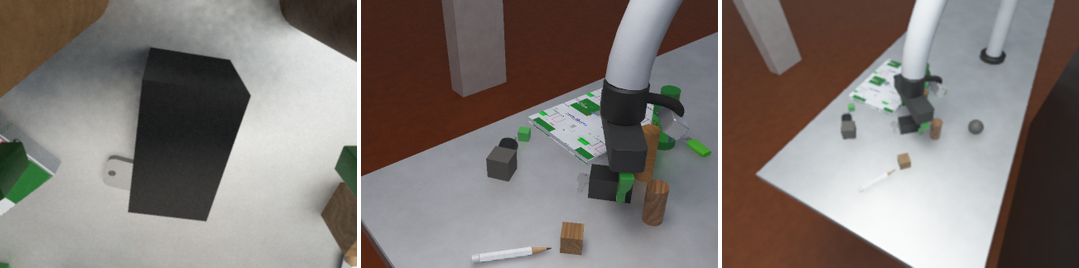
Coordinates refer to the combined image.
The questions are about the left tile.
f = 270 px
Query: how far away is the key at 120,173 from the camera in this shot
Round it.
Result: 6 in
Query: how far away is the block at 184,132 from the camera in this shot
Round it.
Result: 4 in
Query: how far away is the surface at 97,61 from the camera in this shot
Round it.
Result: 4 in
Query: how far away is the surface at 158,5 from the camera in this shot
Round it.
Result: 4 in
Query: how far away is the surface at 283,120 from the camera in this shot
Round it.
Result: 5 in
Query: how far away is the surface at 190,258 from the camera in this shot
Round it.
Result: 7 in
